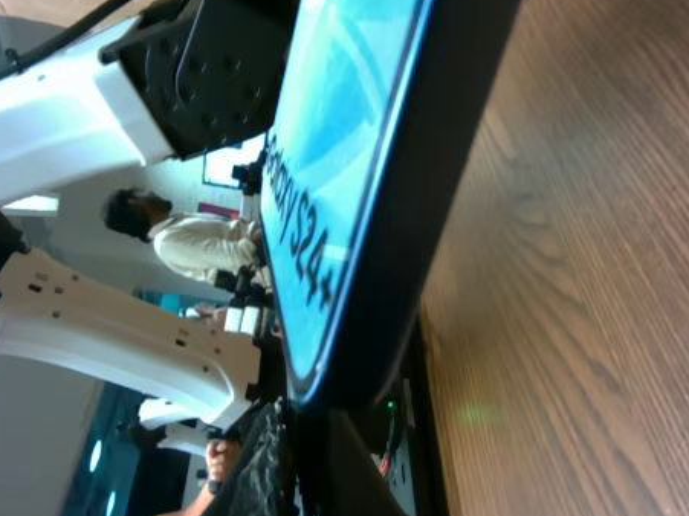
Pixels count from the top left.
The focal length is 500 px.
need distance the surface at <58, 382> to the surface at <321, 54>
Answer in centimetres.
464.4 cm.
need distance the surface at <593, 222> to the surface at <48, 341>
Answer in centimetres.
34.3 cm.
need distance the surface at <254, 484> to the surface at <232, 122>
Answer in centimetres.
17.1 cm.
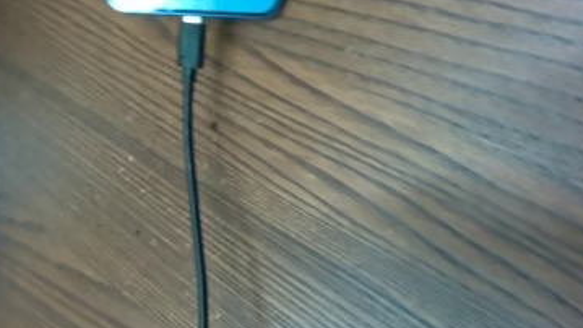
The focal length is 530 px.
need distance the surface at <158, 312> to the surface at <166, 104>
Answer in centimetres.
11.7 cm.
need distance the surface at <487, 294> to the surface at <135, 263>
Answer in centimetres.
18.6 cm.
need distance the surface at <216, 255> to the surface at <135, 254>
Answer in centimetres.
5.9 cm.
